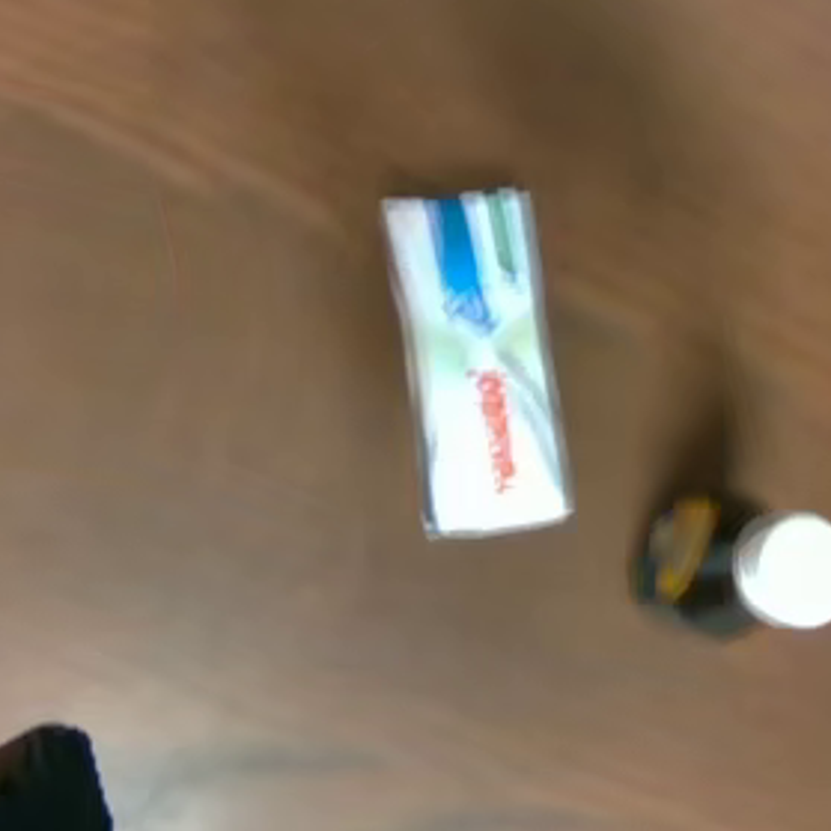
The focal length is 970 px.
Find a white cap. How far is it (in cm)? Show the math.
Location: (799, 570)
Edge pixels: (796, 513), (796, 626)
Size in the image = 626 − 513 = 113 px
True size ≈ 3.4 cm
Distance from the camera = focal length × true size ÷ size in the image = 970 × 3.4 ÷ 113 = 29.2 cm
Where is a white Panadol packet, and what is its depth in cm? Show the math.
Location: (466, 281)
Edge pixels: (456, 197), (501, 531)
Size in the image = √((501 − 456)² + (531 − 197)²) = 337 px
True size ≈ 12.4 cm
Distance from the camera = focal length × true size ÷ size in the image = 970 × 12.4 ÷ 337 = 35.7 cm
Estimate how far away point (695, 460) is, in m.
0.403
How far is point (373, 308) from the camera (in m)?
0.379
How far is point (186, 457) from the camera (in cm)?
35.6
